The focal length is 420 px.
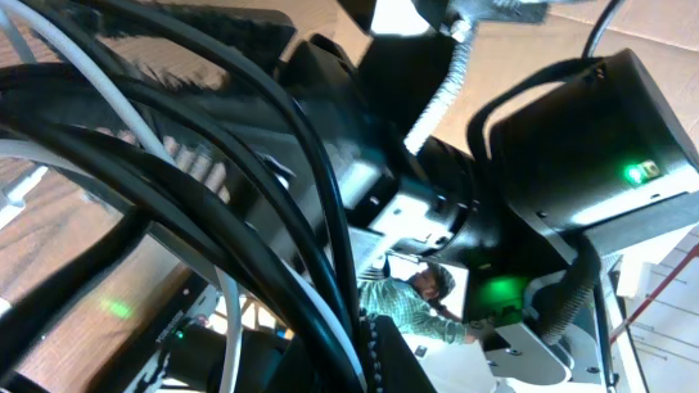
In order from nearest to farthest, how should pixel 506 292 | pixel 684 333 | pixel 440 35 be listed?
pixel 440 35
pixel 506 292
pixel 684 333

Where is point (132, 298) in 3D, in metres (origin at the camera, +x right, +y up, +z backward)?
(-0.217, -0.102, -0.417)

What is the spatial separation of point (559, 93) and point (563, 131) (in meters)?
0.017

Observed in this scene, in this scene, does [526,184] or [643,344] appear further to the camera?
[643,344]

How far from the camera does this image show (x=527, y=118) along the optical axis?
0.166 m

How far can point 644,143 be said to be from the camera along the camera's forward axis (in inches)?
5.50

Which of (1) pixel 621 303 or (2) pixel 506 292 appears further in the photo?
(1) pixel 621 303

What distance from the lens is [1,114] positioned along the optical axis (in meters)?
0.076

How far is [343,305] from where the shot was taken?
3.35 inches

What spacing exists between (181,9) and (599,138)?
155 mm

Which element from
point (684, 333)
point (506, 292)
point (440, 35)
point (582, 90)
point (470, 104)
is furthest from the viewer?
point (684, 333)

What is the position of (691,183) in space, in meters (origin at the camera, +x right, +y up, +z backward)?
(0.118, 0.005, -0.142)

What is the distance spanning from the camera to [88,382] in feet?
1.275

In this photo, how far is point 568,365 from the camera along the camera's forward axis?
19.7cm

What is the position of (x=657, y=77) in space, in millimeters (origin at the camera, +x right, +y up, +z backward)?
(516, 200, -690)

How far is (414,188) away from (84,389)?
16.12 inches

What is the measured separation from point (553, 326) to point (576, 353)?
40 millimetres

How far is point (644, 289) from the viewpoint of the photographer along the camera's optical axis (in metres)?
3.135

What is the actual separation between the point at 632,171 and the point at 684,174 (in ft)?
0.049

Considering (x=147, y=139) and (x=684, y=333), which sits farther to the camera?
(x=684, y=333)

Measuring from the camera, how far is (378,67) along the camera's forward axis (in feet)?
0.503

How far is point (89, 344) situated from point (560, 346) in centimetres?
38.1

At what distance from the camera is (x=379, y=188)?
12.8cm
